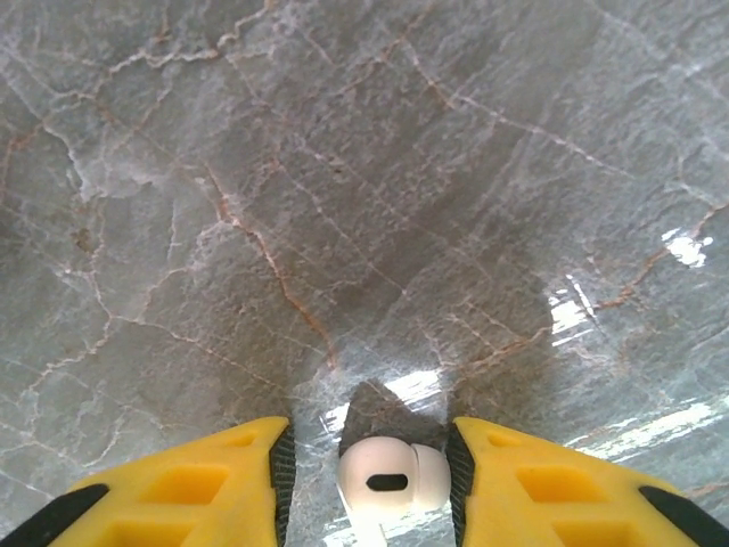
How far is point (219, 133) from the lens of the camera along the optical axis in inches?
2.77

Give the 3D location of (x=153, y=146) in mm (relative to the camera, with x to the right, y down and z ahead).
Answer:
(-35, -20, 71)

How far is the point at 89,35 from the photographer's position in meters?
0.065

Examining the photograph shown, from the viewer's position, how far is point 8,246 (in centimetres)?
7.9

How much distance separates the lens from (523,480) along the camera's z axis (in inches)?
2.72

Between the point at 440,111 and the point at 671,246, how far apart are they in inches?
1.79

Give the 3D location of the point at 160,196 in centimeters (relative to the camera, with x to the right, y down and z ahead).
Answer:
(-3.5, -1.2, 7.5)

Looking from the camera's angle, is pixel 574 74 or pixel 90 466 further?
pixel 90 466

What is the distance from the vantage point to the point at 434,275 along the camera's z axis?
78 millimetres

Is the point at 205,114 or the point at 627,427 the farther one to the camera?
the point at 627,427

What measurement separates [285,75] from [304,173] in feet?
0.049

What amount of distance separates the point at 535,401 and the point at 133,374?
0.081m

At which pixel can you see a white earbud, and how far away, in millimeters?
(393,479), 82 millimeters

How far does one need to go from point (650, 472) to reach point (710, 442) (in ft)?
0.043

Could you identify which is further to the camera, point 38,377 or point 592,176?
point 38,377

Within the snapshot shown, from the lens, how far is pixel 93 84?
68 millimetres

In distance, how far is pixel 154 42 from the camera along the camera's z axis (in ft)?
0.215

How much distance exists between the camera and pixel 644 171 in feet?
0.229
